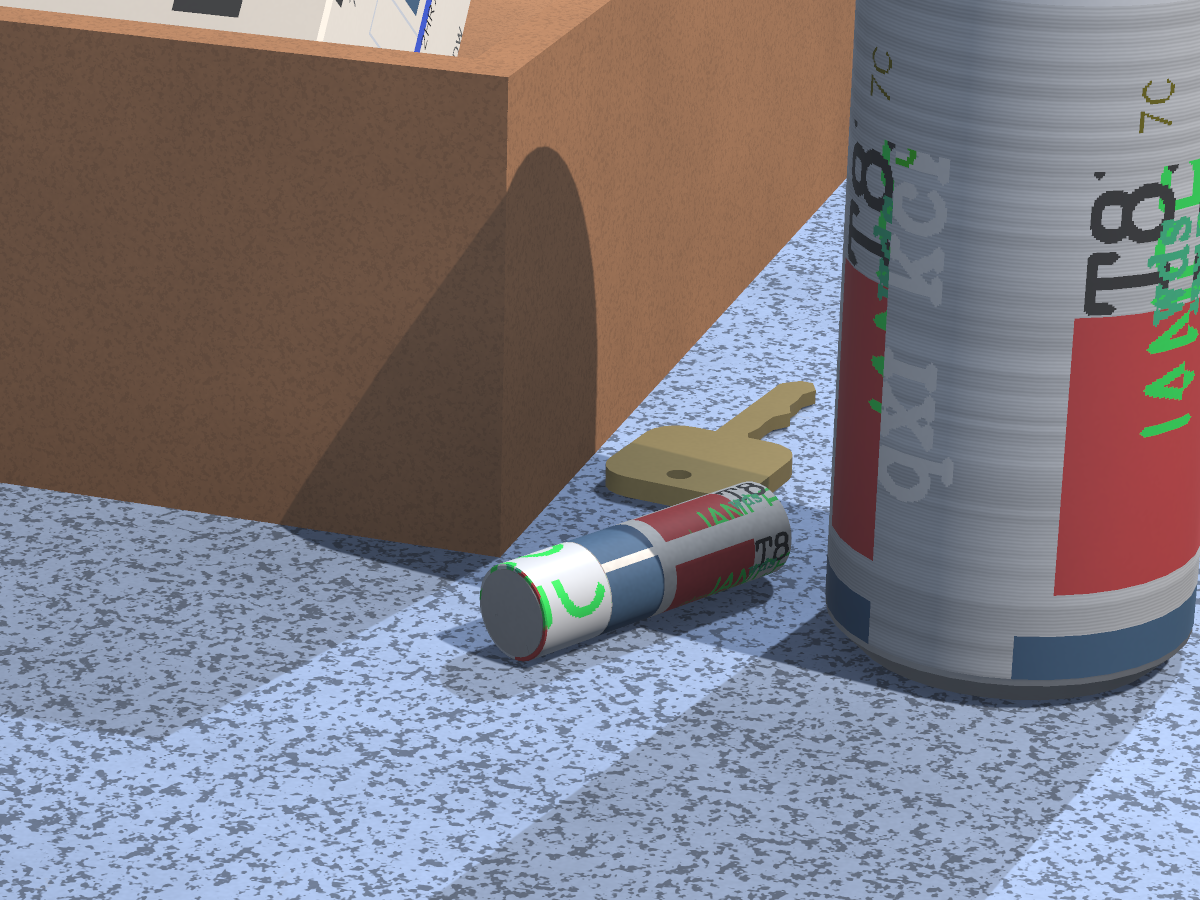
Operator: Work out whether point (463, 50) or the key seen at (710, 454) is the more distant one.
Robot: point (463, 50)
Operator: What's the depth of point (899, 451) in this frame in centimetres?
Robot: 51.4
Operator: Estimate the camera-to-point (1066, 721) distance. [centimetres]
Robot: 51.7
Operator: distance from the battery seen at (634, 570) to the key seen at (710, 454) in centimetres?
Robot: 6.7
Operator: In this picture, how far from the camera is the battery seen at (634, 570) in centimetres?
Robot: 53.5
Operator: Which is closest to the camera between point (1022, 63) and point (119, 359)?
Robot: point (1022, 63)
